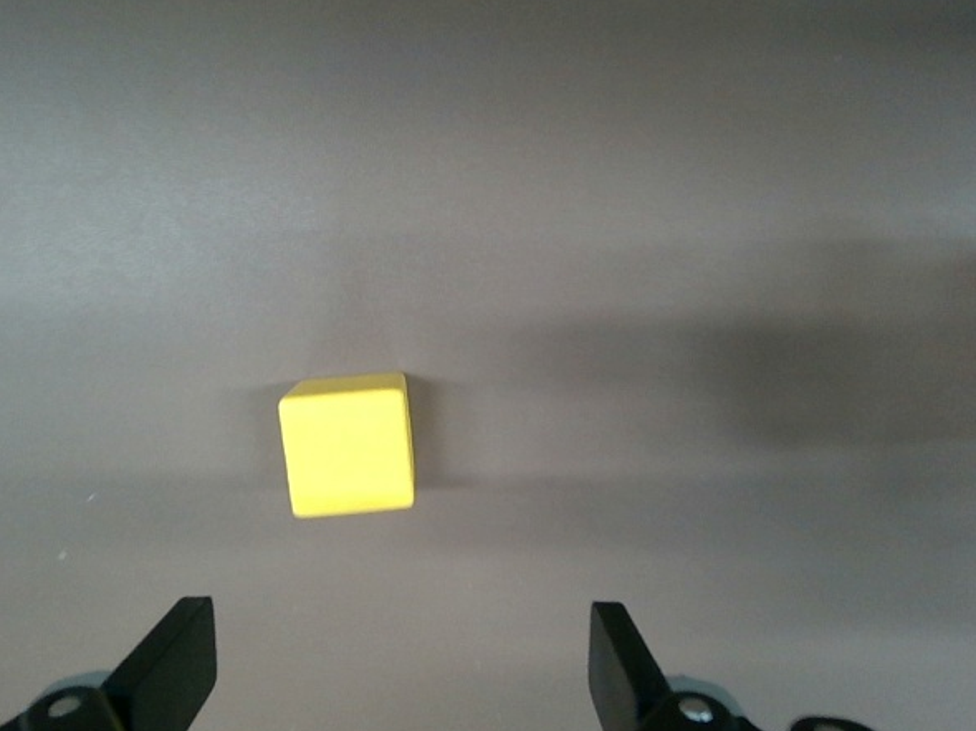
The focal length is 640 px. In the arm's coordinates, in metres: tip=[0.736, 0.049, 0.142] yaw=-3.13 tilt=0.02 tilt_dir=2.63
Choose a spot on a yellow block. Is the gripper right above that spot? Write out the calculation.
Yellow block: at (344, 424)
Where the gripper would land: (417, 497)
Gap right in the picture ≈ -0.029 m
Gap up in the picture ≈ 0.032 m
Picture right, in the arm's axes = (cos(yaw), sin(yaw)) = (cos(-3.13), sin(-3.13)) = (-1.000, -0.012)
Picture up, in the arm's axes = (-sin(yaw), cos(yaw)) = (0.012, -1.000)
Move = gap right * picture right + gap up * picture up = -0.029 * (-1.000, -0.012) + 0.032 * (0.012, -1.000) = (0.029, -0.032) m
New position = tip + move = (0.736, 0.049) + (0.029, -0.032) = (0.765, 0.017) m
Length of the move = sqrt(0.029^2 + (-0.032)^2) = 0.043 m
Lined up (within 0.02 m)? 0.043 >= 0.02, so no
